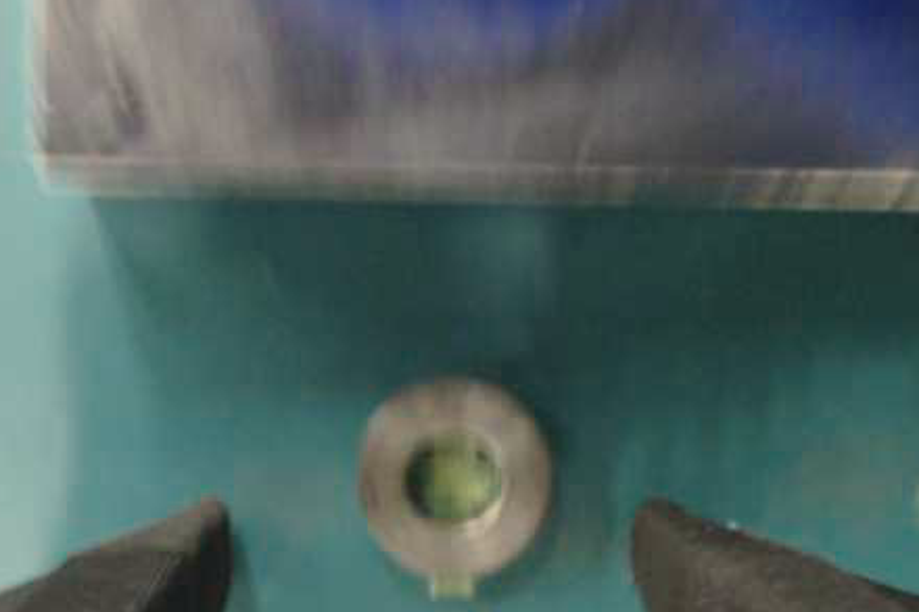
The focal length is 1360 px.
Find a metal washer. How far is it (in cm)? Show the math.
Position in the image: (454, 556)
Endpoints: (405, 391), (504, 565)
Apparent size = √((504 - 405)² + (565 - 391)²) = 200 px
True size ≈ 2.4 cm
Depth = focal length · true size / apparent size = 1360 · 2.4 / 200 = 16.3 cm
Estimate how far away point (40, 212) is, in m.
0.163
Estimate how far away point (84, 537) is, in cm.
17.0
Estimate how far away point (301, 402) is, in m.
0.167
